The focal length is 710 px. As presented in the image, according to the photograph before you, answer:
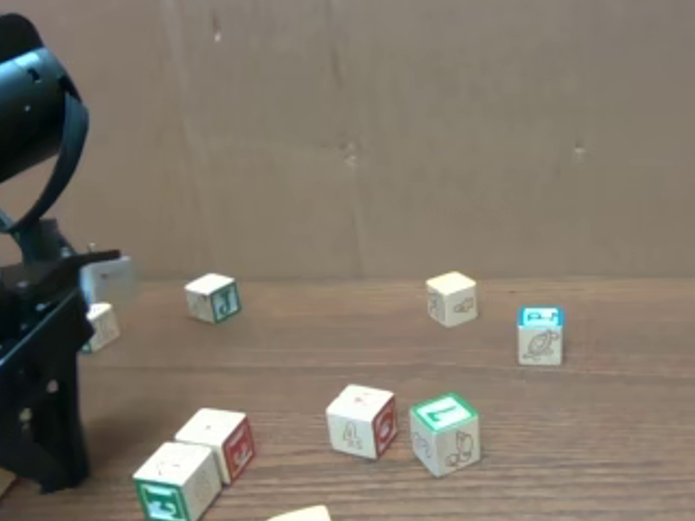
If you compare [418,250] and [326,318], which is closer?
[326,318]

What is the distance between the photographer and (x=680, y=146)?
0.541m

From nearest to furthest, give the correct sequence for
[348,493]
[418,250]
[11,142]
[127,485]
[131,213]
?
[11,142] → [348,493] → [127,485] → [418,250] → [131,213]

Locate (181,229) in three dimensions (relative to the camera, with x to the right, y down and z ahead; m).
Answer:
(-0.154, -0.029, 0.685)

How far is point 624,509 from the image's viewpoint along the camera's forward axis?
1.106 feet

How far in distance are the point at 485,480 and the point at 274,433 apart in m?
0.139

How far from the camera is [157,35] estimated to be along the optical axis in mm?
620

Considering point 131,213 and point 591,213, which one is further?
point 131,213

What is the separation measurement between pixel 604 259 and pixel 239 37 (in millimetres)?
357

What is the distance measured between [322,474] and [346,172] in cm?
29.8

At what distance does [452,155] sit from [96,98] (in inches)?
12.64

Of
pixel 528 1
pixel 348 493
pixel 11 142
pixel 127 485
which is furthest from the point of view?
pixel 528 1

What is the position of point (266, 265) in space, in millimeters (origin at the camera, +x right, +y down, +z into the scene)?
(-75, 6, 676)

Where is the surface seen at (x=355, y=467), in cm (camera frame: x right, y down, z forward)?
(0.5, 11.9, 39.9)

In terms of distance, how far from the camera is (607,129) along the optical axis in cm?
55.1

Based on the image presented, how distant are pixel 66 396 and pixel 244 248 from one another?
31.2 cm

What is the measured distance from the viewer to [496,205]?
1.955 ft

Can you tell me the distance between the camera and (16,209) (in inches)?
27.96

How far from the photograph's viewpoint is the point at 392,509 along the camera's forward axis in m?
0.362

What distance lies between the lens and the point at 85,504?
40.1cm

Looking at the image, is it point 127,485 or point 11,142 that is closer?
point 11,142

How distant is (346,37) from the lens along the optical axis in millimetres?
578

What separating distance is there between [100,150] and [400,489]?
0.453 metres
